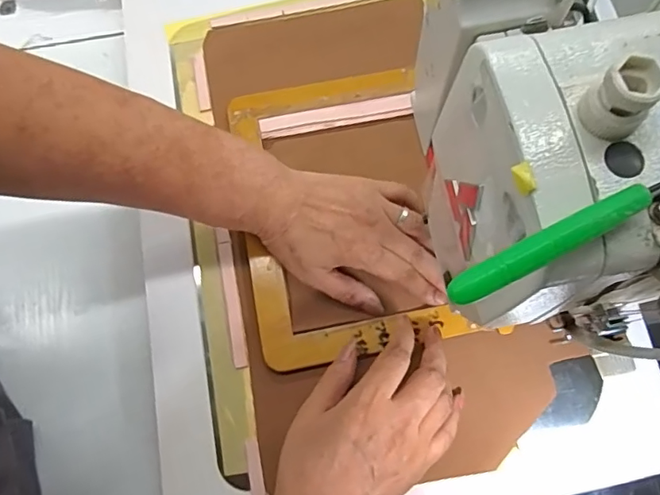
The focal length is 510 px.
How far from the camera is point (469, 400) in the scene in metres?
0.382

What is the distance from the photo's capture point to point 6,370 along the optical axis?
0.433 meters

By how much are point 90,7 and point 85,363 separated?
349 millimetres

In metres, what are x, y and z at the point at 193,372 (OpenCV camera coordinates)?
(-0.109, 0.100, 0.420)

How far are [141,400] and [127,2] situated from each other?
0.383 meters

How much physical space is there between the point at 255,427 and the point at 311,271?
123 mm

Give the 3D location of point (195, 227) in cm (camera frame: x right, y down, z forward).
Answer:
(-11.0, -1.6, 43.0)

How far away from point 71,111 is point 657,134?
0.290 metres

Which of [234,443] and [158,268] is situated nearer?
[234,443]

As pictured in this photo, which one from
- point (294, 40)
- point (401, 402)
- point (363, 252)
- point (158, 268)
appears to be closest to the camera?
point (401, 402)

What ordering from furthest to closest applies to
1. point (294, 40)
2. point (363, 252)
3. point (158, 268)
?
point (294, 40) → point (158, 268) → point (363, 252)

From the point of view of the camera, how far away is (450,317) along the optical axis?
0.393m

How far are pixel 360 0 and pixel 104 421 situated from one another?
0.429 meters

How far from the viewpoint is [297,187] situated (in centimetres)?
38.5

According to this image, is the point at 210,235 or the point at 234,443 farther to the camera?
the point at 210,235

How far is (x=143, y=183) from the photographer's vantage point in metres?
0.334

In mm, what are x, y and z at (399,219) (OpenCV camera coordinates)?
(54, -21, 387)

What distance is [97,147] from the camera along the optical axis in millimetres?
310

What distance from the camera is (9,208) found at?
459 mm

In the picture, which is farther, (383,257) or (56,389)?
(56,389)

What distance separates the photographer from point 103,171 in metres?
0.320

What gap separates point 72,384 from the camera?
1.409 ft

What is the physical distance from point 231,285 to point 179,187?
0.105m
